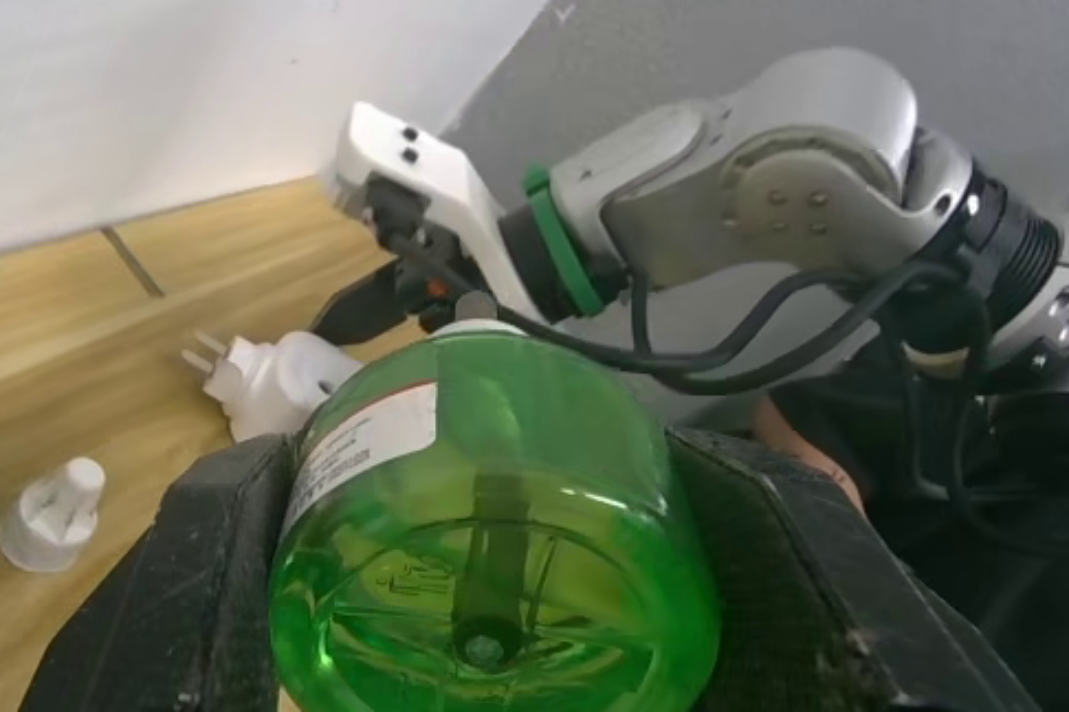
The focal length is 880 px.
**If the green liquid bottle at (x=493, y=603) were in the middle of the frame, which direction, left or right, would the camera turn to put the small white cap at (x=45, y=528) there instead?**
left

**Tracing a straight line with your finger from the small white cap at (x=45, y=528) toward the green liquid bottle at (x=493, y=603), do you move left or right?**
right

